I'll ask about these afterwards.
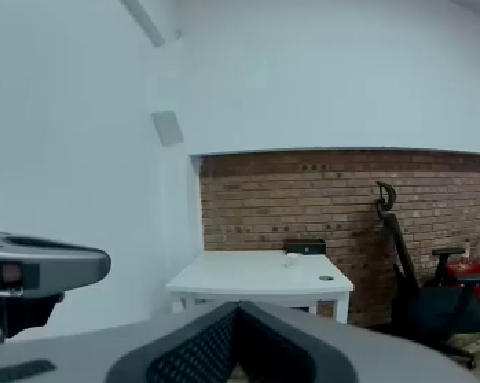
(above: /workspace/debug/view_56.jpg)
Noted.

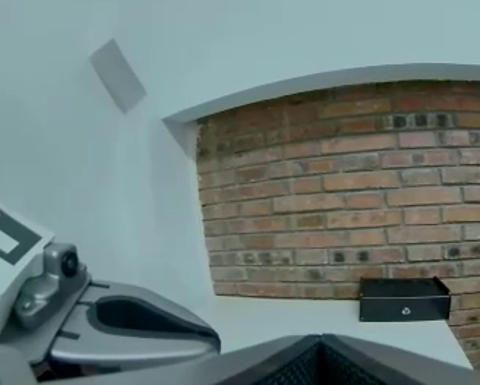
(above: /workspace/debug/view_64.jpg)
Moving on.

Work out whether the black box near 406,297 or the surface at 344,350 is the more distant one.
the black box near 406,297
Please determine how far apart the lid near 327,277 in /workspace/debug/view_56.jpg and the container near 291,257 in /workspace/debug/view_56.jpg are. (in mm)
approximately 212 mm
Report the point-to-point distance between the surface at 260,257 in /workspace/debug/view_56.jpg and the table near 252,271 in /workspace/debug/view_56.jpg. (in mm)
approximately 222 mm
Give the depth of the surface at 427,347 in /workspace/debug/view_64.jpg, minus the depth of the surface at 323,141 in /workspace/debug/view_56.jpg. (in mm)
-953 mm
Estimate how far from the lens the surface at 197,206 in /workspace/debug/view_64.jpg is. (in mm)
approximately 886 mm
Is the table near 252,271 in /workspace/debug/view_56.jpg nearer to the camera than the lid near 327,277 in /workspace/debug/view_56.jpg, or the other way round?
the lid
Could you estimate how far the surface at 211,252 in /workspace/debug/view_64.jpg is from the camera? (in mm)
approximately 869 mm
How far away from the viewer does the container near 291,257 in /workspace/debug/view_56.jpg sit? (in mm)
approximately 996 mm
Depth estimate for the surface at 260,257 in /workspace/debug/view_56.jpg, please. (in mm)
approximately 1229 mm
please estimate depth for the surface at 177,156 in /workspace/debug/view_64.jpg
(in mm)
approximately 848 mm
